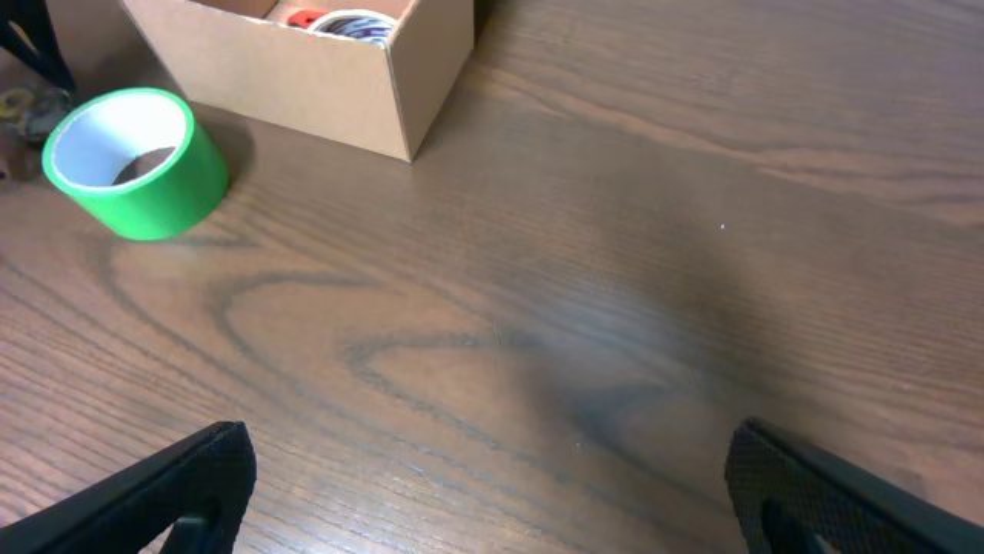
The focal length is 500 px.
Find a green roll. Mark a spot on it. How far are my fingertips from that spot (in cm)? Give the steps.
Where the fingertips would meet: pixel (486, 458), depth ≈ 9.5 cm
Green roll: pixel (139, 122), depth ≈ 34.0 cm
Ahead = object depth - fingertip depth = 34.0 - 9.5 = 24.5 cm
Right of the fingertips ≈ -23.9 cm
Down from the fingertips ≈ -14.0 cm
Straight-line distance = sqrt(ahead^2 + right^2 + down^2) = sqrt(24.5^2 + (-23.9)^2 + (-14.0)^2) = 37.0 cm
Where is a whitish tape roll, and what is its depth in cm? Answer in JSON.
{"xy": [366, 25], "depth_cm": 38.2}
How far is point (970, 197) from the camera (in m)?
0.350
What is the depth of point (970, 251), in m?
0.331
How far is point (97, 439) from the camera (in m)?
0.271
